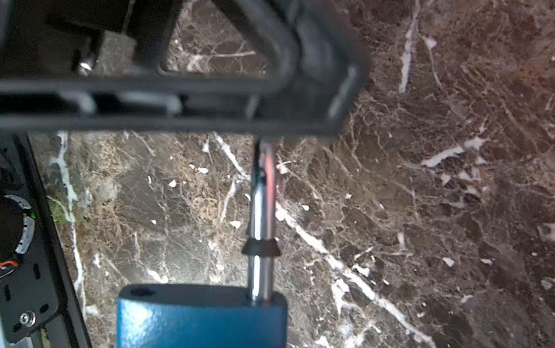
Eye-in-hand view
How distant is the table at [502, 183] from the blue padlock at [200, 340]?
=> ~0.245 metres
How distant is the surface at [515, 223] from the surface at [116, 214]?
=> ~0.300 metres
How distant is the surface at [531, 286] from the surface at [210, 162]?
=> ~0.226 metres
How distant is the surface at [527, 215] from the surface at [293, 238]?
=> ~0.143 metres
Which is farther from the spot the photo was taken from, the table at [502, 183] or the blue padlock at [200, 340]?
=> the table
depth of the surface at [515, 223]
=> ~0.255 metres
